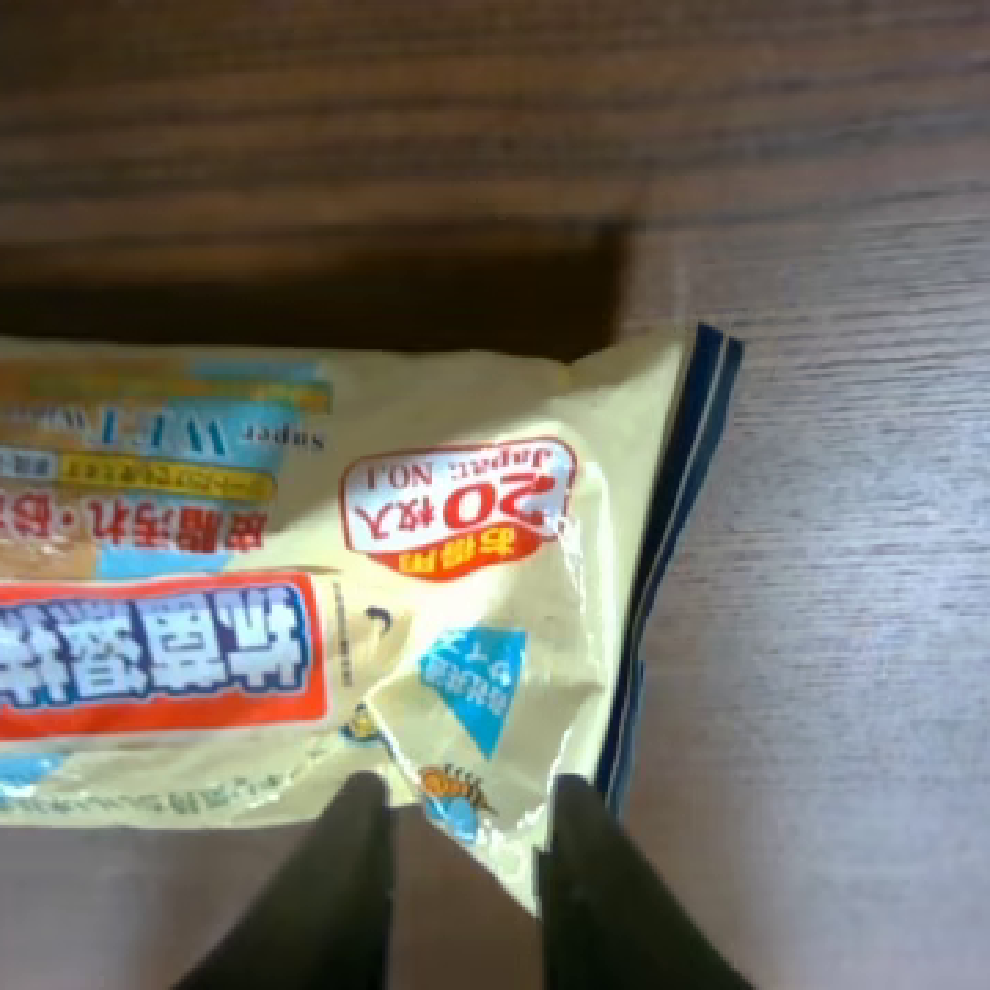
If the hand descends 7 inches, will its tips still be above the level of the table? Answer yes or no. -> no
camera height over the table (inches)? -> 6.2
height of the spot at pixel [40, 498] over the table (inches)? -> 1.3
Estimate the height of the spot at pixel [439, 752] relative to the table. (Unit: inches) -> 1.9
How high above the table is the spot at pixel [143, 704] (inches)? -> 1.7
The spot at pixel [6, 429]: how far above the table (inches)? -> 1.0
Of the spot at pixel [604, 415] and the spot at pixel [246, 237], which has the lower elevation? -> spot at pixel [246, 237]
